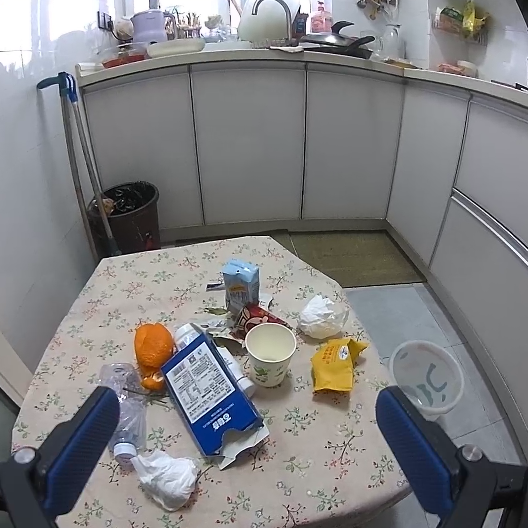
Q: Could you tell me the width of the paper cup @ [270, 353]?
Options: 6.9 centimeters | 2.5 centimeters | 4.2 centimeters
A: 6.9 centimeters
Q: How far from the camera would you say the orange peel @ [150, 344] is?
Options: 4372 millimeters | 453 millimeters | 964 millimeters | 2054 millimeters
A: 453 millimeters
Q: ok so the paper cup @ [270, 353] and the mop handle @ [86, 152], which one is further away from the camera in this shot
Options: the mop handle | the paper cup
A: the mop handle
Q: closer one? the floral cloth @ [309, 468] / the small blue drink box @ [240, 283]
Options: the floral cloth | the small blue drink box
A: the floral cloth
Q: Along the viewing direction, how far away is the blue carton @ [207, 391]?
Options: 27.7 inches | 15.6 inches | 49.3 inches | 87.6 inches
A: 15.6 inches
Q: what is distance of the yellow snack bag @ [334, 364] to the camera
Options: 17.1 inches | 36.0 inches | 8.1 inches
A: 17.1 inches
